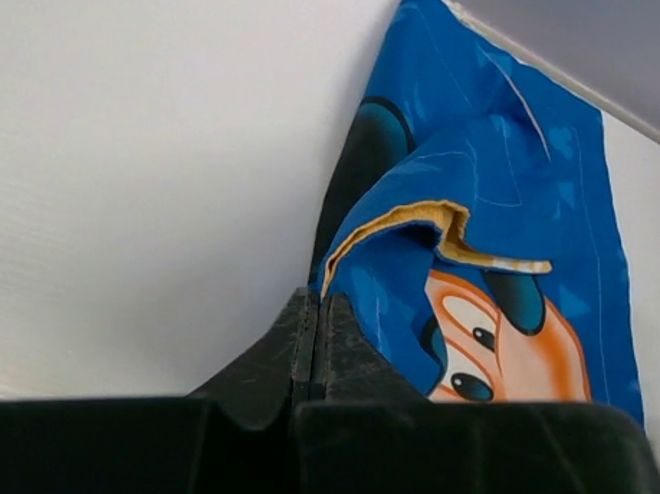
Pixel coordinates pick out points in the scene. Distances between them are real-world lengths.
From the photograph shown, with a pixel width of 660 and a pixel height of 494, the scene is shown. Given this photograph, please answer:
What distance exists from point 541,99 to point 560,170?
7.6cm

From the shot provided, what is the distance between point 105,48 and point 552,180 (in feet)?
1.241

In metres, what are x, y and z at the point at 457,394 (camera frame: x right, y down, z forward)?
(0.082, 0.094, 0.357)

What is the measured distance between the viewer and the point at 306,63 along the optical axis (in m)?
0.420

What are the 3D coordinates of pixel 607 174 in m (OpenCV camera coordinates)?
(0.285, -0.074, 0.566)

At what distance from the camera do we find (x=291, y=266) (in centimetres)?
34.2

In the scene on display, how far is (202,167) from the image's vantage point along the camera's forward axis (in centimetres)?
33.7

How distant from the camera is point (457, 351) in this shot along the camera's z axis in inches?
14.71

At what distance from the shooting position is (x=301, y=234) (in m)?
0.355

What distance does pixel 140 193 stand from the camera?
0.311 metres

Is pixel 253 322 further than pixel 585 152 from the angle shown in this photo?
No

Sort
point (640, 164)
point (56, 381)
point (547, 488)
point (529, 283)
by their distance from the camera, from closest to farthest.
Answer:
point (547, 488)
point (56, 381)
point (529, 283)
point (640, 164)

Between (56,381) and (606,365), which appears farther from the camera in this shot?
(606,365)

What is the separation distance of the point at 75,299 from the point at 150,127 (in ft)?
0.371

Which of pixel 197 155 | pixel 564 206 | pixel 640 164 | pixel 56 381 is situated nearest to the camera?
pixel 56 381

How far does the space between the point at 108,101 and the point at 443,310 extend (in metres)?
0.248

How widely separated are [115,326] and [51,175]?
0.085 metres

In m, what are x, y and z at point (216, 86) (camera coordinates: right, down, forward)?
(-0.074, -0.105, 0.368)

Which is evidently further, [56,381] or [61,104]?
[61,104]

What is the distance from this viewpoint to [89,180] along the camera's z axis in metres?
0.299

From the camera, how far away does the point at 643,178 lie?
64.1cm

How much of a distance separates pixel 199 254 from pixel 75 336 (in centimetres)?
7.7

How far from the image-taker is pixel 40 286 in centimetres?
26.7
